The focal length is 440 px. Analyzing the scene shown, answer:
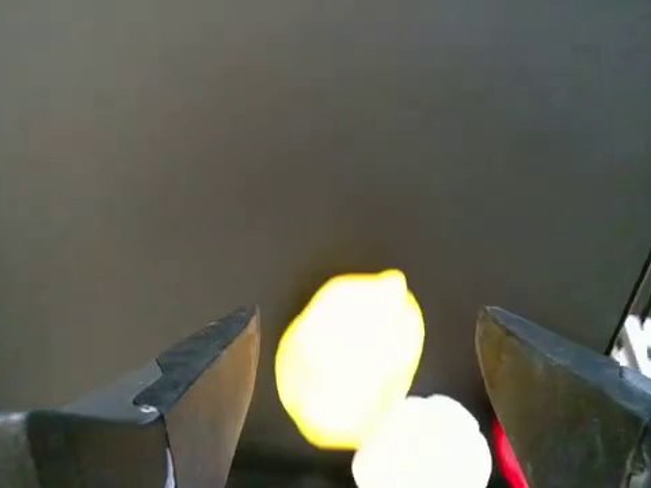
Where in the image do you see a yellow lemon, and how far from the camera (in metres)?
(349, 355), 0.162 metres

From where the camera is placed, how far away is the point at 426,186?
0.187m

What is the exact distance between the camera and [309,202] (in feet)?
0.581

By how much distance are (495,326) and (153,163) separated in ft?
0.419

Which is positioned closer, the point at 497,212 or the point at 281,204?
the point at 281,204

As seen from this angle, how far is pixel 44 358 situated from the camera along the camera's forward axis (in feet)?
0.562

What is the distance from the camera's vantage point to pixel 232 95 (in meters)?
0.158

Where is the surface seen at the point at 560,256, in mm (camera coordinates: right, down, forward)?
(114, 6, 216)

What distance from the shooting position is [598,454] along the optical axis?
0.200 feet

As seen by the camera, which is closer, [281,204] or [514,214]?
[281,204]

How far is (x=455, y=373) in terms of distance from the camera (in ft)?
0.732

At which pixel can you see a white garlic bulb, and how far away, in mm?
(422, 441), 178 mm

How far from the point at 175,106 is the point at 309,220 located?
6.6 cm

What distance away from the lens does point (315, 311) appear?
17.2 cm

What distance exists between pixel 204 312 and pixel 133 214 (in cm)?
4.9

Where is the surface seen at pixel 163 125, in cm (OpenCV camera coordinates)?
(-5.8, -4.2, 15.5)

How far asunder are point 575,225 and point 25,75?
0.234 meters

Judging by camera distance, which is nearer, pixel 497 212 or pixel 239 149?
pixel 239 149

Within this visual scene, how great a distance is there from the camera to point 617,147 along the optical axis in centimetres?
20.3
